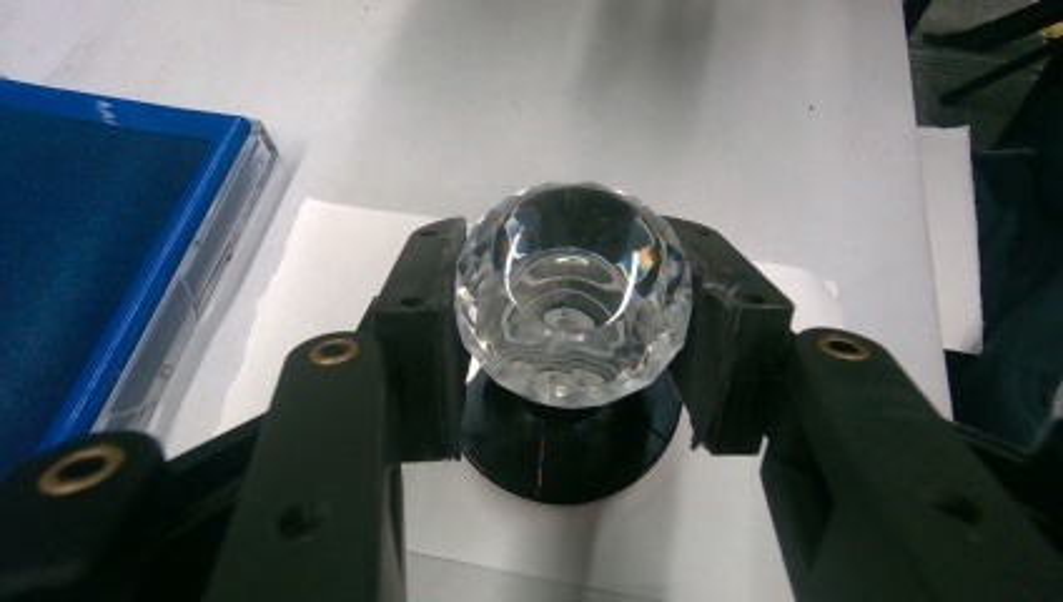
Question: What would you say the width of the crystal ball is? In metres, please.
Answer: around 0.037 meters

